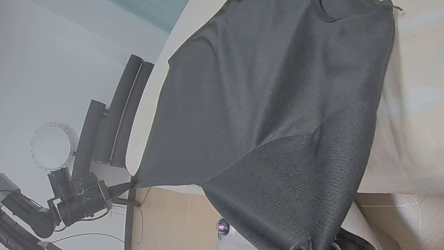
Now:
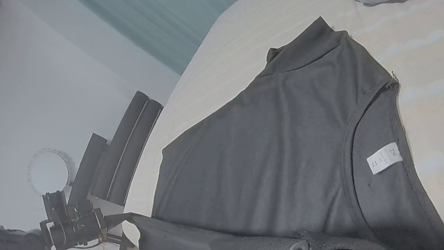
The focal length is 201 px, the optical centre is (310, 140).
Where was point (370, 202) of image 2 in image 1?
[330, 11]
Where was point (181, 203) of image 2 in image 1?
[180, 98]
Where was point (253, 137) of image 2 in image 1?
[243, 20]
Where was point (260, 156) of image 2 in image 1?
[249, 27]
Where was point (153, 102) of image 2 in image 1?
[147, 63]
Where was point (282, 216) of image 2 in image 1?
[265, 50]
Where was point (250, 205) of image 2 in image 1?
[240, 59]
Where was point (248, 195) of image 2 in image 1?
[238, 54]
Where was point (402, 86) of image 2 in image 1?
out of view
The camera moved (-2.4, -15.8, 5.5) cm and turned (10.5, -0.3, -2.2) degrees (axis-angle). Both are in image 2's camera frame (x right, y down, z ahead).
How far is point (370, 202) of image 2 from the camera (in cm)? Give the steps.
In image 1: (330, 11)
Lens distortion: too large to triangulate
Depth ≈ 16.8 cm
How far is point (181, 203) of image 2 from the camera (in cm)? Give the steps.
In image 1: (180, 98)
Lens distortion: too large to triangulate
Depth ≈ 35.6 cm
